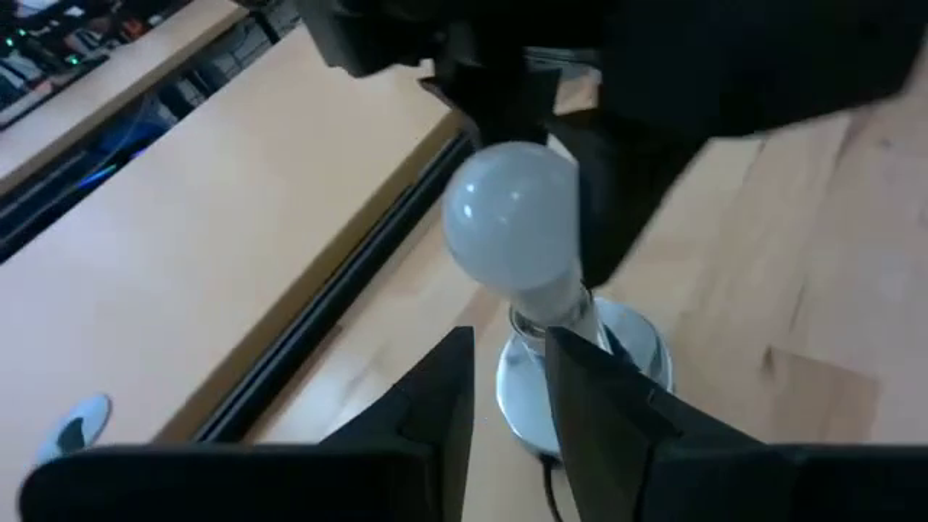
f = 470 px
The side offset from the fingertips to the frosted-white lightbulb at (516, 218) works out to 0.6 centimeters right.
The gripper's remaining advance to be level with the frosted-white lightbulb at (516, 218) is 5.5 centimeters.
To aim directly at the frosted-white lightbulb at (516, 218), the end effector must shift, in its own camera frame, up.
